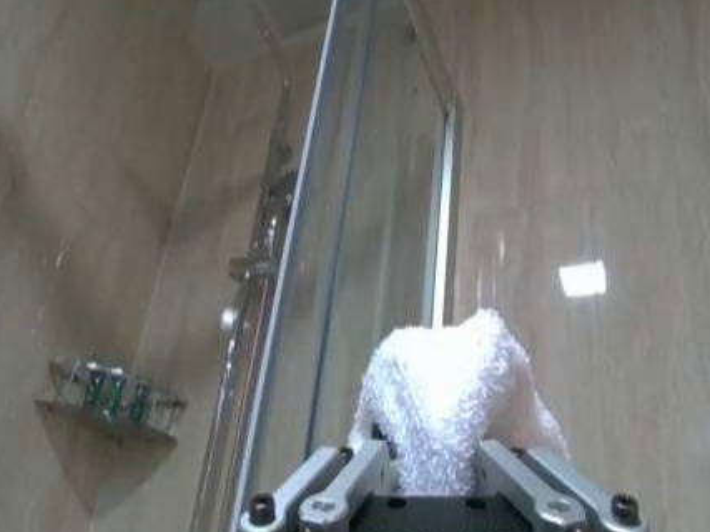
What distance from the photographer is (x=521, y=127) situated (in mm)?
1181

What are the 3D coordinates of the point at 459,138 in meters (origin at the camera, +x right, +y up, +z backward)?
(0.244, 0.220, -1.234)

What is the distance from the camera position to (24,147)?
1.254 meters

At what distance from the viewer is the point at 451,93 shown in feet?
4.057

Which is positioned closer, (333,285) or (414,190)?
(333,285)

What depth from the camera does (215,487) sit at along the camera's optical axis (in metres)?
1.185

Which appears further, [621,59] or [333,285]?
[621,59]

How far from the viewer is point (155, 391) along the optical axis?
1320mm

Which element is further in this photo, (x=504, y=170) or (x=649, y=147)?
(x=504, y=170)

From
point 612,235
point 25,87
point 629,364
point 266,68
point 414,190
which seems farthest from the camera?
point 266,68

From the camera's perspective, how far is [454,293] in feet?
3.626

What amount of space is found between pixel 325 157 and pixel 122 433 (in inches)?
33.21

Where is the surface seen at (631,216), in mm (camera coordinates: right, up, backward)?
(525, 69, -985)

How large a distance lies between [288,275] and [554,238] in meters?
0.586

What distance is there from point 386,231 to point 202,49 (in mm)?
1057

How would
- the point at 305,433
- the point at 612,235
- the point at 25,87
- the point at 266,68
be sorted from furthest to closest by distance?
the point at 266,68, the point at 25,87, the point at 612,235, the point at 305,433

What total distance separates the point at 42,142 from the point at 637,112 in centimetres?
131.3

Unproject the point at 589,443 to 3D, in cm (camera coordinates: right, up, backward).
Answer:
(39.4, -22.3, -87.8)

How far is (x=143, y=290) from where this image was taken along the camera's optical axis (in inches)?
59.25

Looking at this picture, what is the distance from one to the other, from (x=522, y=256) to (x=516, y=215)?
3.09 inches

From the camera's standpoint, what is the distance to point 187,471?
1253 mm

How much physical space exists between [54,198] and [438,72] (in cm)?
91.1

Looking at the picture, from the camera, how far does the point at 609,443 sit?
2.835 feet
